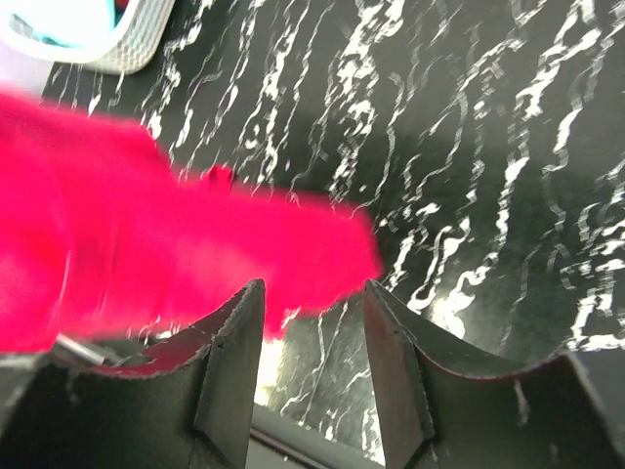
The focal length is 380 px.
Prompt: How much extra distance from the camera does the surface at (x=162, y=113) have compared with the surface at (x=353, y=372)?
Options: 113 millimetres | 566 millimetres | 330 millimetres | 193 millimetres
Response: 113 millimetres

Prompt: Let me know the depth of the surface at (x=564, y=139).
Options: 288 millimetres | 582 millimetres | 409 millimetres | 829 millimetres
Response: 409 millimetres

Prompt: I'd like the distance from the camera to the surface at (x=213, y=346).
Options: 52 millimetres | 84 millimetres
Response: 84 millimetres

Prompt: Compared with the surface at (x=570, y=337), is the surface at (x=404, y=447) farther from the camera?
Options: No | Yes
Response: No

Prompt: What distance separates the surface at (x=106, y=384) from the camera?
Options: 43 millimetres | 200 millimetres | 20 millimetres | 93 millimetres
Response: 43 millimetres

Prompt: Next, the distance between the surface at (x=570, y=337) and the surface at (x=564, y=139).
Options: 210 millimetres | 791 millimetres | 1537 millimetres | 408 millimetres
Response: 210 millimetres

